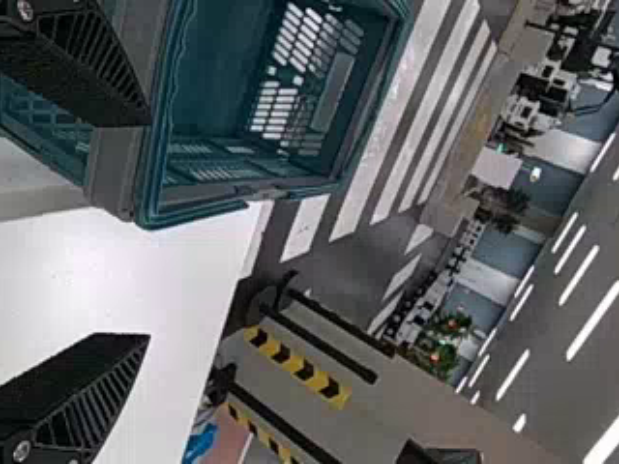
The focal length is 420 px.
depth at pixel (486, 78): 582 centimetres.
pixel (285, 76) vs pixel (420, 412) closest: Pixel (285, 76).
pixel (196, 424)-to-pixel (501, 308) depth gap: 1090 centimetres.
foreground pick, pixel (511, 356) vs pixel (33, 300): Pixel (33, 300).
